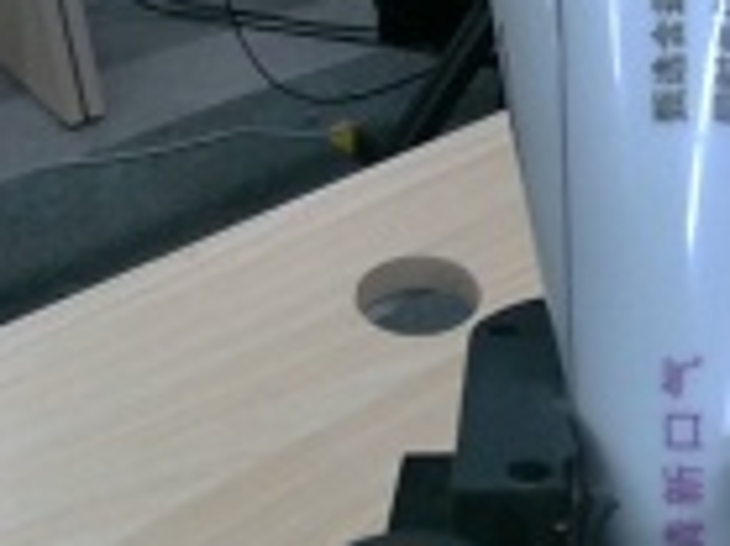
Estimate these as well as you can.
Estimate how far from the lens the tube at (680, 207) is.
about 0.081 m
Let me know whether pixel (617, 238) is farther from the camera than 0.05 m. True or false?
true
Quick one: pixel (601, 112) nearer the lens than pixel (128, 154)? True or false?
true
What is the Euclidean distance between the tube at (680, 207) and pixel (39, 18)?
about 1.816 m
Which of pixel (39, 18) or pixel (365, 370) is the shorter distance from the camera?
pixel (365, 370)
